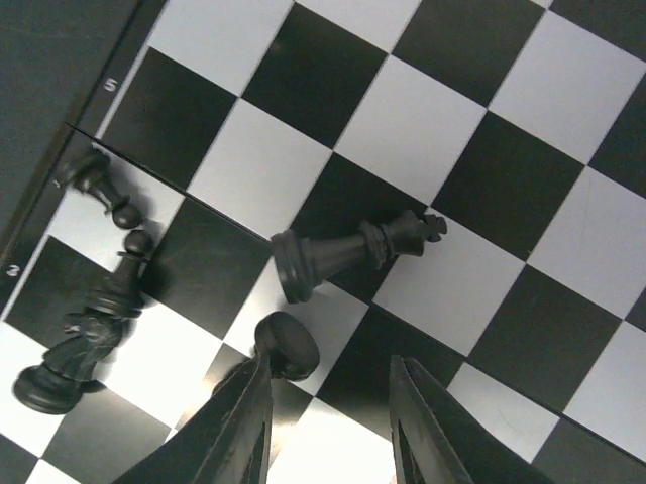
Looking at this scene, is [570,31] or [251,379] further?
[570,31]

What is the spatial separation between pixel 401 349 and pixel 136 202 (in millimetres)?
89

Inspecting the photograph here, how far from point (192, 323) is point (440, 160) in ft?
0.283

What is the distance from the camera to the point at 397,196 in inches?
4.42

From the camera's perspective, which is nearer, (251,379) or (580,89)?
(251,379)

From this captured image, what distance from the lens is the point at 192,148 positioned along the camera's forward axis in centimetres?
11.6

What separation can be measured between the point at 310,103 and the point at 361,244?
0.044 m

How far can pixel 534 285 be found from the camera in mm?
111

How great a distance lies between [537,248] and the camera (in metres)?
0.110

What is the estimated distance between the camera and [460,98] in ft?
0.361

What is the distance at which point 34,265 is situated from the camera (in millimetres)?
120

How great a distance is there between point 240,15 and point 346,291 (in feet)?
0.281

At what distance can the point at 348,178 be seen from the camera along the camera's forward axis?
11.3 centimetres

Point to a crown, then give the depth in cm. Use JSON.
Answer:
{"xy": [349, 252], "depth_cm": 10.1}

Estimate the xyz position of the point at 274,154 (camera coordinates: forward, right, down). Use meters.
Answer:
(0.114, -0.013, -0.026)

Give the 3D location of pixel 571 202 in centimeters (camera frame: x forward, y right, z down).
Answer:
(10.9, 7.1, -1.1)

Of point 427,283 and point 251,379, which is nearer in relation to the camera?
point 251,379

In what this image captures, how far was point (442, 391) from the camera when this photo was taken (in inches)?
2.83
